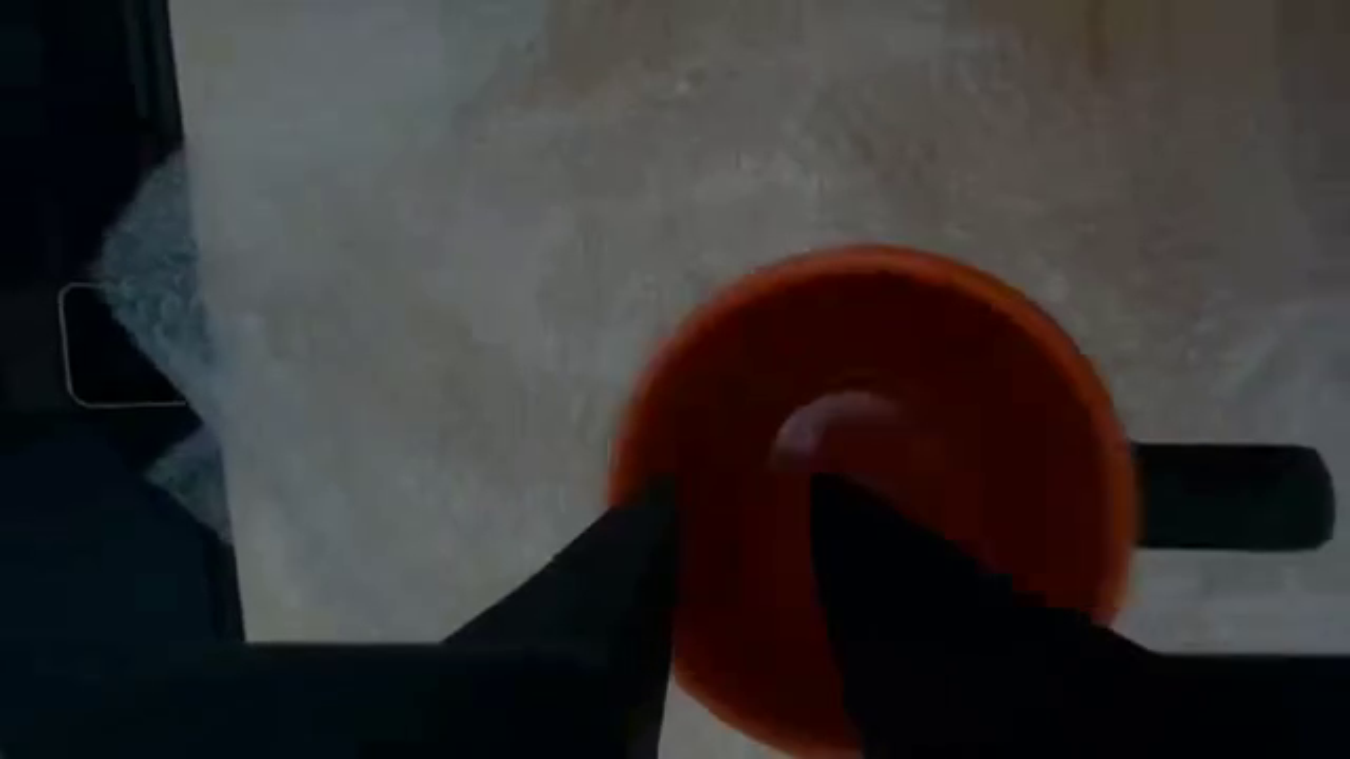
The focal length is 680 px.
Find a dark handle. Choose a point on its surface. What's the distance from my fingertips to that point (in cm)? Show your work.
Where the fingertips would meet: at (744, 498), depth ≈ 10.9 cm
Dark handle: at (1230, 496), depth ≈ 20.0 cm
Forward = object depth - fingertip depth = 20.0 - 10.9 = 9.1 cm
Right of the fingertips ≈ 15.3 cm
Down from the fingertips ≈ 1.5 cm
Straight-line distance = √(forward² + right² + down²) = √(9.1² + 15.3² + 1.5²) = 17.9 cm
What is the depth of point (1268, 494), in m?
0.198
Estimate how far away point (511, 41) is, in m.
0.251
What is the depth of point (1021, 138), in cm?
21.6
